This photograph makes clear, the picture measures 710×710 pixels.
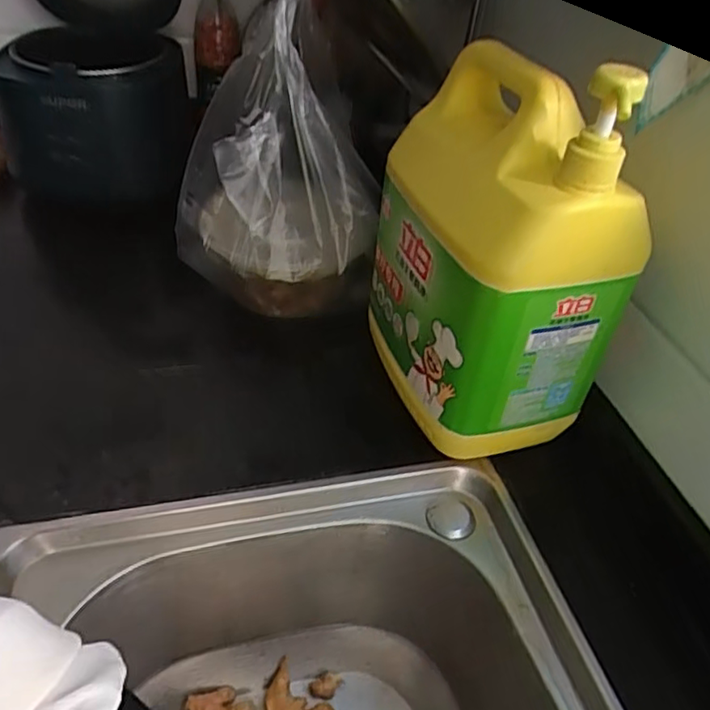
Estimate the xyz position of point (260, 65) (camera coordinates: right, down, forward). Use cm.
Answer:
(-7.8, -24.0, 52.8)

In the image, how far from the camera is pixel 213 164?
22.47 inches

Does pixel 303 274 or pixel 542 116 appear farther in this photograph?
pixel 303 274

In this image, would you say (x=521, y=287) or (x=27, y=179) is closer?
(x=521, y=287)

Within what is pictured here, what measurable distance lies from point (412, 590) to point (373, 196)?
1.121ft

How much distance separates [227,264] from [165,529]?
0.246 m

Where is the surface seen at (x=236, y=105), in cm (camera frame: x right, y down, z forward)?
(-10.5, -22.1, 56.2)

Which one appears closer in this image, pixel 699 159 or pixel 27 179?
pixel 699 159

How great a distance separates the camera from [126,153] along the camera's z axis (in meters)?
0.685

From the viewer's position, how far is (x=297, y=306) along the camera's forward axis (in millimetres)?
638

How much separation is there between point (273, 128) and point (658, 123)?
0.291 m

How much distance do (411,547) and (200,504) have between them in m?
0.165

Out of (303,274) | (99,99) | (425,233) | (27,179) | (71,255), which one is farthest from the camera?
(71,255)

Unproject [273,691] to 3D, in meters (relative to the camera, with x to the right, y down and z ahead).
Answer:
(-0.070, 0.291, 0.548)

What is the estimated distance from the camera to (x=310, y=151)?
1.833ft

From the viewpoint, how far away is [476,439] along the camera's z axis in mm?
505

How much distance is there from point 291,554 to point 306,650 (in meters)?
0.128

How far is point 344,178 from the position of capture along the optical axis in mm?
554

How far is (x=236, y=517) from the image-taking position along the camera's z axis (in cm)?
47.9

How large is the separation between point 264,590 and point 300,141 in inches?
15.12

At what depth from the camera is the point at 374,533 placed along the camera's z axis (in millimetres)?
495

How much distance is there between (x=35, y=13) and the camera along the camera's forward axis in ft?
2.488

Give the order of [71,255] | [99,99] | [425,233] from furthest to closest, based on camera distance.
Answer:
[71,255] > [99,99] > [425,233]
